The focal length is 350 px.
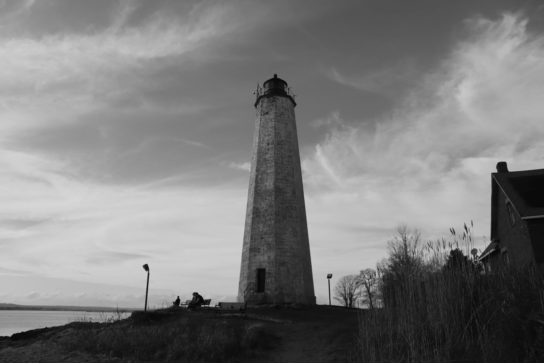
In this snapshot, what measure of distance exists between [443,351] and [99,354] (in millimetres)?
9112

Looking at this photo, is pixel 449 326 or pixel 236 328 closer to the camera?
pixel 449 326

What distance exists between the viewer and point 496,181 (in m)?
20.1

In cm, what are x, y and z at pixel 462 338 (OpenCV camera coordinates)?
(344, 283, 637)

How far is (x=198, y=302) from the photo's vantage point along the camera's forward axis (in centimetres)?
1802

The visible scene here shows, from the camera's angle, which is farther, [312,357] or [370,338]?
[312,357]

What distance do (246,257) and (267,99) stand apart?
1076 cm

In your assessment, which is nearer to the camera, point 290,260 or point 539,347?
point 539,347

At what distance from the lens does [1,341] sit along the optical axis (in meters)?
14.8

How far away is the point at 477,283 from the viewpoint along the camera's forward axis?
7098 millimetres

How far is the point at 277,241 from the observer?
68.1 feet

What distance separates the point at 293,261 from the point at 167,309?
7.69 m

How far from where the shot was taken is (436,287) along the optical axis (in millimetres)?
7035

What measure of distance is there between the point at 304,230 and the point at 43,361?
15.2 meters

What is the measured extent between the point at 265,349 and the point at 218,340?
4.79 ft

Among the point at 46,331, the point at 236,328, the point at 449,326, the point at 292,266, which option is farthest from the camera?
the point at 292,266

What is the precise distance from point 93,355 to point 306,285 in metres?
13.1

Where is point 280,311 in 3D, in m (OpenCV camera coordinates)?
(0.43, 6.27, 16.97)

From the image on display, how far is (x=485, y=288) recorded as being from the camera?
7047 mm

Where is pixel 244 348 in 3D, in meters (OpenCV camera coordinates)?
(-0.79, 4.75, 10.02)

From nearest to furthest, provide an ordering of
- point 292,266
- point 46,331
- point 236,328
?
point 236,328, point 46,331, point 292,266

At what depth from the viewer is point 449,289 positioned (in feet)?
22.1

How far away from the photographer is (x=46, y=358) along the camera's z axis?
10.9 metres
